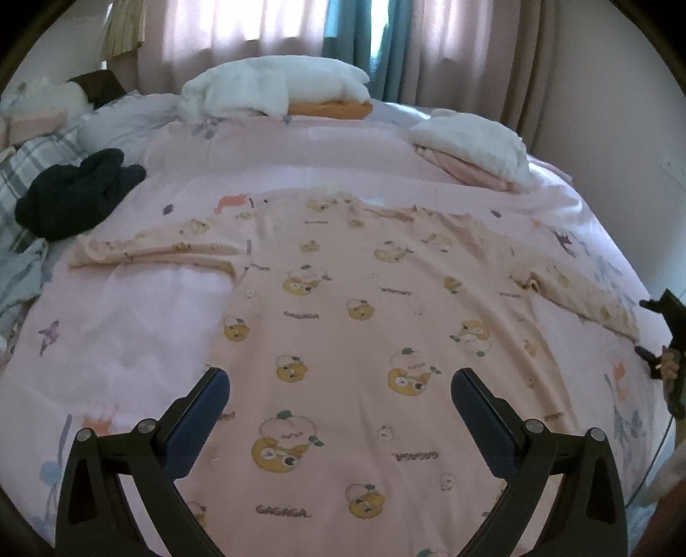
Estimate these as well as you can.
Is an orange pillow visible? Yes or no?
yes
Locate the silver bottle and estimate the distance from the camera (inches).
I can't tell, because I don't see any silver bottle.
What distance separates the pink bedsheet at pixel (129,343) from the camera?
Looks like 7.4 in.
